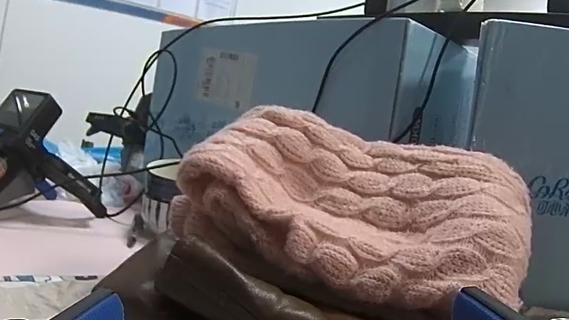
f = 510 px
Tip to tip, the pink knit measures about 21.7 centimeters.
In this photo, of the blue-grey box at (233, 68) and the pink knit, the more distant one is the blue-grey box.
